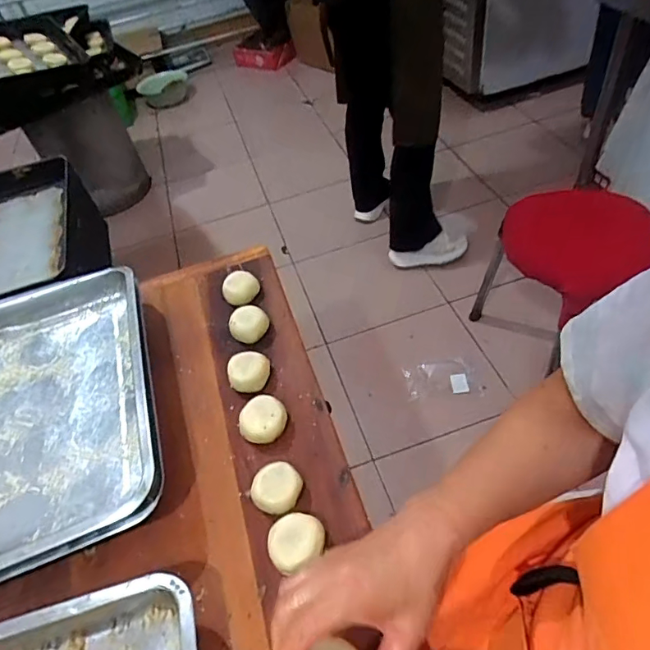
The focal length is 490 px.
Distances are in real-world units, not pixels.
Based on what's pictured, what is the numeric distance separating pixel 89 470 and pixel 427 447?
0.863m

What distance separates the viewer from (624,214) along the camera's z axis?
37.08 inches

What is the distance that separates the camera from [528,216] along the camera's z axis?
0.988m

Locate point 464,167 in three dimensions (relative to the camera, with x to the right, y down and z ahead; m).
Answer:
(0.535, -0.604, 1.870)

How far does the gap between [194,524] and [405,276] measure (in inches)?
48.95

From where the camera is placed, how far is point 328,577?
354 millimetres

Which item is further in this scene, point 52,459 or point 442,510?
point 52,459

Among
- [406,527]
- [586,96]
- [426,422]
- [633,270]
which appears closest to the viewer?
[406,527]

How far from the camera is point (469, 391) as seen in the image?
1.282m

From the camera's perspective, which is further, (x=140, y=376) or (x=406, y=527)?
(x=140, y=376)

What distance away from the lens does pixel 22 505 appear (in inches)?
20.72

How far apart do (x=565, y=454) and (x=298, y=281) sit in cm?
133.5

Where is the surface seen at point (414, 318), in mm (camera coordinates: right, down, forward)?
(270, -21, 1470)

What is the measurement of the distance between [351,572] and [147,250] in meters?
1.830

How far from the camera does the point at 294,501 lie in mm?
502

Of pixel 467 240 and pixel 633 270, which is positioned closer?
pixel 633 270

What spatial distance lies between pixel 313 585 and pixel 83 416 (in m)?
0.378

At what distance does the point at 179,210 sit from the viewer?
233.1cm

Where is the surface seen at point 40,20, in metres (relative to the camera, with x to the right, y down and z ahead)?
(-0.848, -0.907, 1.458)

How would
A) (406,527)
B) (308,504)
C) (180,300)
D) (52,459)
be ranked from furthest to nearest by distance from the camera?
(180,300)
(52,459)
(308,504)
(406,527)

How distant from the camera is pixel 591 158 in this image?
5.325ft

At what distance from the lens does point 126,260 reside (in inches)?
73.90

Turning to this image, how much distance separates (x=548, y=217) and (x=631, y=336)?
2.458ft
